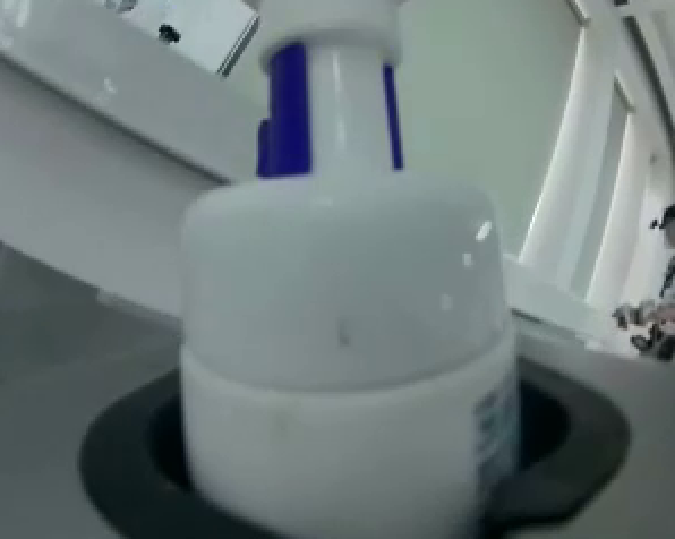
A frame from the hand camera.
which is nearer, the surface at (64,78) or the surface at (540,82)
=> That's the surface at (64,78).
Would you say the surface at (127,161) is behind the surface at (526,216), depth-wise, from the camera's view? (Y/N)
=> N
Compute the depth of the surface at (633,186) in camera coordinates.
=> Roughly 2.196 m from the viewpoint.
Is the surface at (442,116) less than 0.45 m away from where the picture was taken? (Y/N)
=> N
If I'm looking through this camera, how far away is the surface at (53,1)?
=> Maybe 0.101 m.
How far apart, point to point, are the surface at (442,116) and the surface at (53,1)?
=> About 1.173 m apart.
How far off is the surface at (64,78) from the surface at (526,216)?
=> That's roughly 1.730 m.
